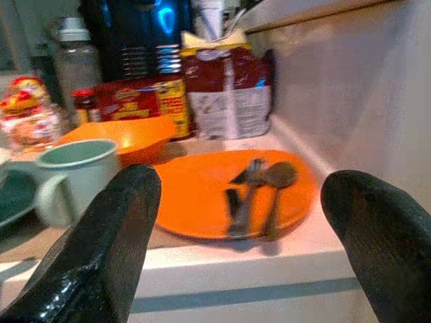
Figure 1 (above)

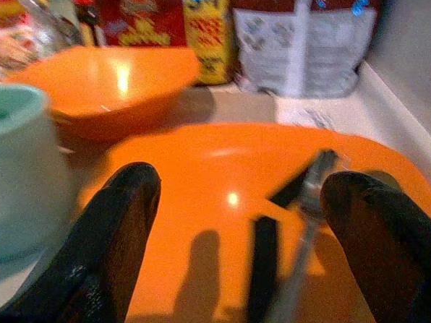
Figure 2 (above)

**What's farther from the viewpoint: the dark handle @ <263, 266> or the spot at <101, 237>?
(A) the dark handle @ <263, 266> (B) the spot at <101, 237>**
(A) the dark handle @ <263, 266>

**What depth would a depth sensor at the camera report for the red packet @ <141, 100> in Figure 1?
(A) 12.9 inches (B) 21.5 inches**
(B) 21.5 inches

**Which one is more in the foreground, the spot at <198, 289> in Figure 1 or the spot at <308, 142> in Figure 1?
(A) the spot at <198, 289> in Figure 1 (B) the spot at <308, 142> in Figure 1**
(A) the spot at <198, 289> in Figure 1

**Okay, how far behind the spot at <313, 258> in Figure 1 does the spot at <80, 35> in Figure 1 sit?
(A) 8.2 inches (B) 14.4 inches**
(B) 14.4 inches

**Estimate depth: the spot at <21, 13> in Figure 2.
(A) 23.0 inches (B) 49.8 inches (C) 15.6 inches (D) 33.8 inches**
(C) 15.6 inches

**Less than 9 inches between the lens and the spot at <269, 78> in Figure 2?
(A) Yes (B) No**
(B) No

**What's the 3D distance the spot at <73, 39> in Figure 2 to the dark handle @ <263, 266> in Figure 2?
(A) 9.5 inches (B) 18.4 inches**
(B) 18.4 inches

